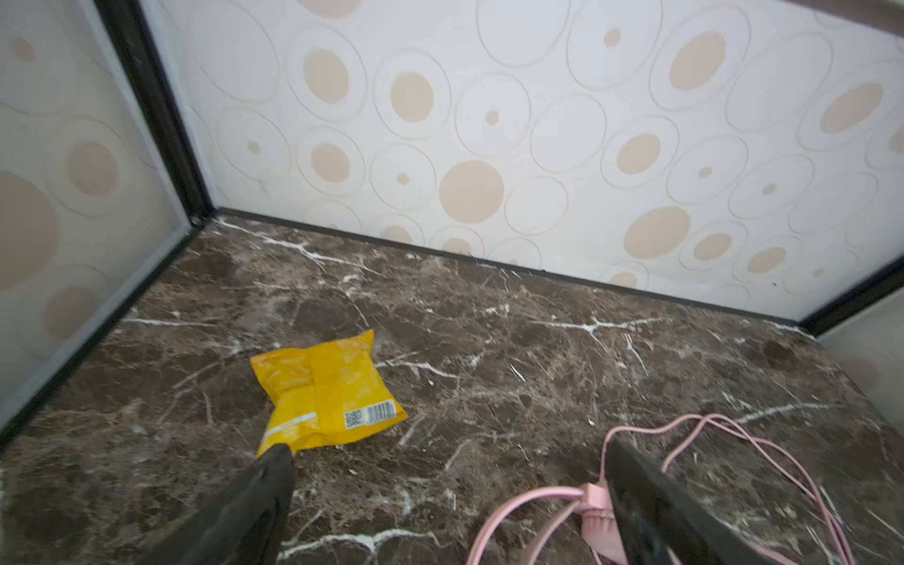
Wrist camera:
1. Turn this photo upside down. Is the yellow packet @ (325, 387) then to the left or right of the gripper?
Right.
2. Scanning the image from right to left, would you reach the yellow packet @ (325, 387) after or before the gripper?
After.
